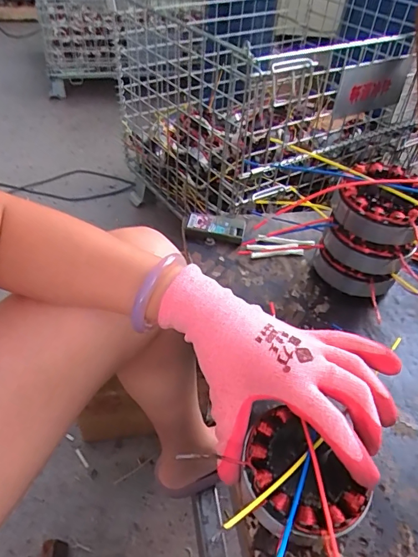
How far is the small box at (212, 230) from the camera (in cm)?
49.6
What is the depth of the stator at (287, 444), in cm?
29.2
